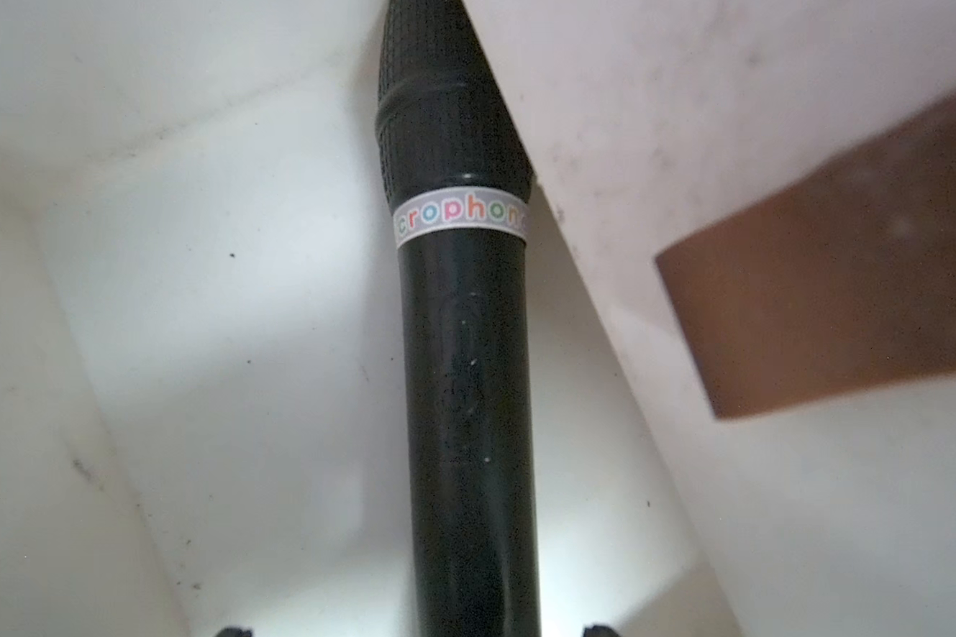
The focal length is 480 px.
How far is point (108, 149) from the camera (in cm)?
13.8
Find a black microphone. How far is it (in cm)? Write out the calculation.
Position in the image: (454, 162)
Edges: (406, 389), (528, 380)
Size in pixels = √((528 - 406)² + (389 - 380)²) = 122 px
Real size ≈ 3.1 cm
Depth = focal length · real size / size in pixels = 480 · 3.1 / 122 = 12.2 cm
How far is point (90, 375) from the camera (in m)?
0.139
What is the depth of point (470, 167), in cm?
11.9
